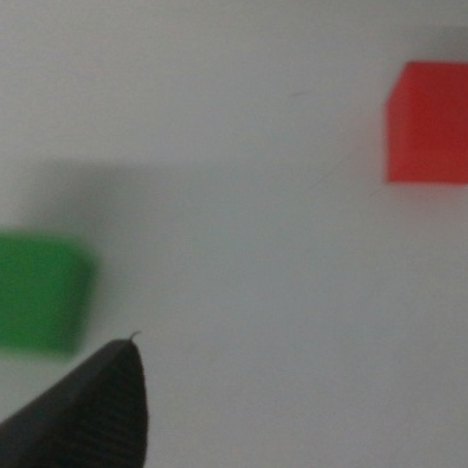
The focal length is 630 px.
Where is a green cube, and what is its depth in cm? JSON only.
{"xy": [10, 290], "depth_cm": 27.9}
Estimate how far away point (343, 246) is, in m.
0.35
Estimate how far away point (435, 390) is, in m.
0.34
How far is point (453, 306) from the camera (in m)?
0.35
